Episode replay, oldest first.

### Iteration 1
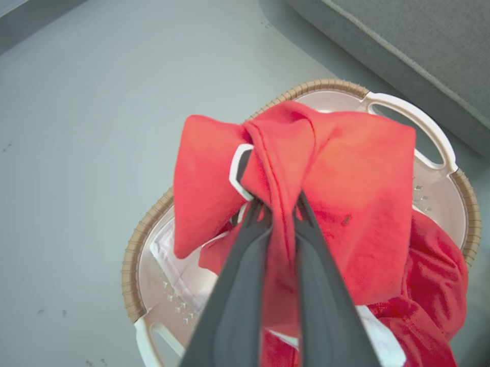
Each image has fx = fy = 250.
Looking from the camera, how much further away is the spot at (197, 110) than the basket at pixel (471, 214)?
The spot at (197, 110) sits deeper in the scene than the basket at pixel (471, 214), by 7.4 inches.
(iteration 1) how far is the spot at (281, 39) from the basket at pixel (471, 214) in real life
The basket at pixel (471, 214) and the spot at (281, 39) sit about 15.0 inches from each other.

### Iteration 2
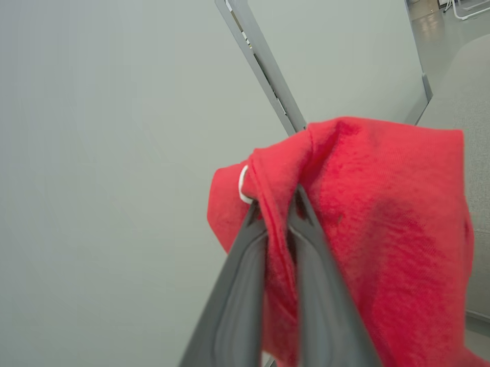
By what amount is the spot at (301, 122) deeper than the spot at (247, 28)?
The additional distance from the camera to the spot at (301, 122), beyond the spot at (247, 28), is 3.8 inches.
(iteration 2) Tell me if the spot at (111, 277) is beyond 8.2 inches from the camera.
Yes
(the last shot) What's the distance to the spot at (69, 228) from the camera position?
The distance from the camera to the spot at (69, 228) is 15.6 inches.
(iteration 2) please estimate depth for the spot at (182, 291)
Relative to the camera, the spot at (182, 291) sits at a depth of 19.8 inches.
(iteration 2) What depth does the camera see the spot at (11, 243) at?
Seen from the camera, the spot at (11, 243) lies at a depth of 14.0 inches.
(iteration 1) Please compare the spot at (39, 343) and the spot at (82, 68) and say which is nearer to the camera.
Between the spot at (39, 343) and the spot at (82, 68), the one closer to the camera is the spot at (39, 343).
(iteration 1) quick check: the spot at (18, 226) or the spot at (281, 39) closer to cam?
Between the spot at (18, 226) and the spot at (281, 39), the lens is nearest to the spot at (18, 226).
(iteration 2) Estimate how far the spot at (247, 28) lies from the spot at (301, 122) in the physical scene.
The Euclidean distance from the spot at (301, 122) to the spot at (247, 28) measures 9.9 inches.
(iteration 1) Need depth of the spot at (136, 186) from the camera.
Relative to the camera, the spot at (136, 186) sits at a depth of 13.8 inches.
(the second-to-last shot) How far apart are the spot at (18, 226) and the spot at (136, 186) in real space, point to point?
The 3D distance between the spot at (18, 226) and the spot at (136, 186) comes to 6.1 inches.
